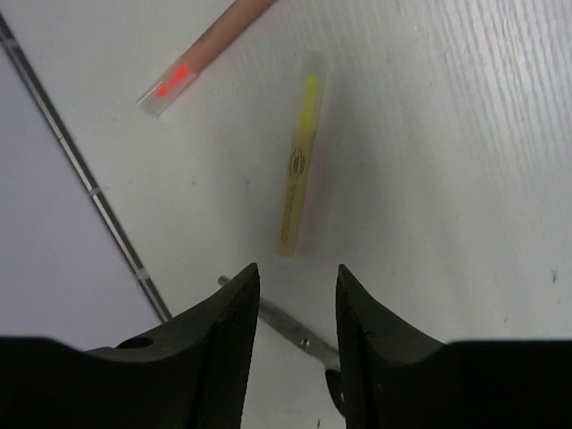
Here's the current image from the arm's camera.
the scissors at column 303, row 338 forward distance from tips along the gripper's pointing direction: 0.027 metres
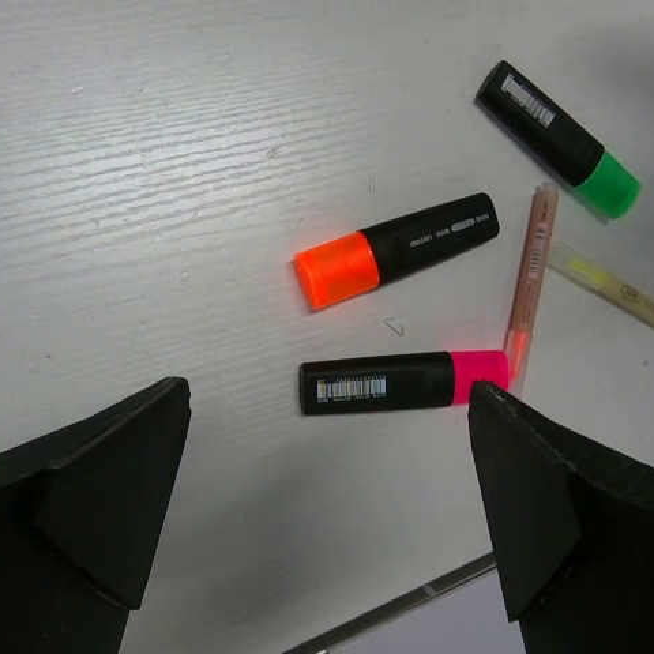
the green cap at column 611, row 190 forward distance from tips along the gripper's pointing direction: 0.159 metres
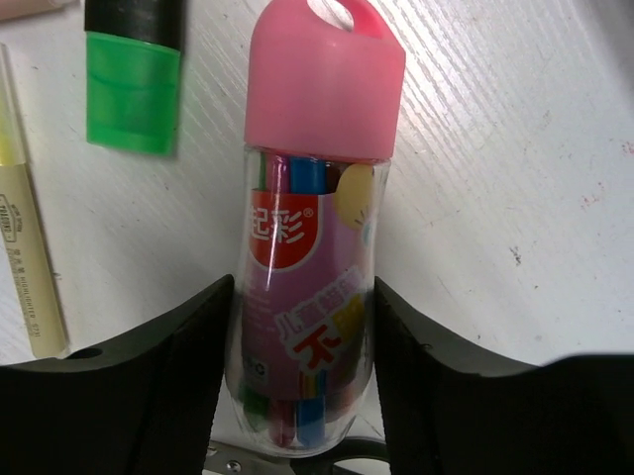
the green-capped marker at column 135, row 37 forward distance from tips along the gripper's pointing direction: 0.031 metres
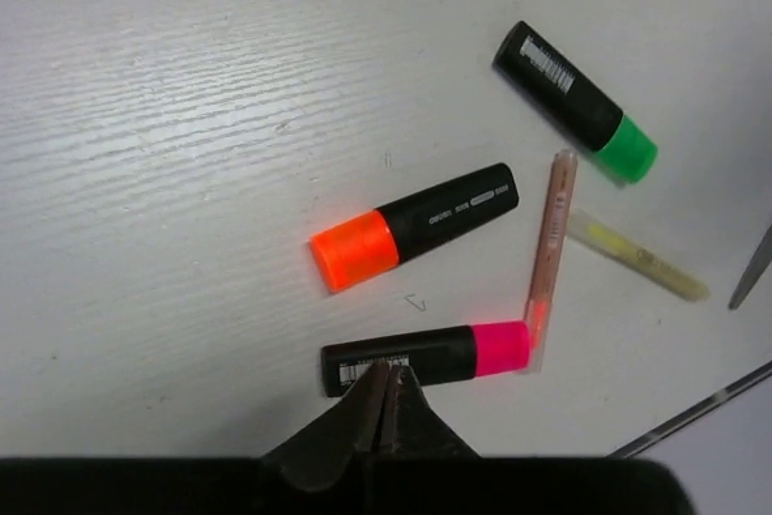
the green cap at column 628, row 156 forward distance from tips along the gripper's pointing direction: 0.160 metres
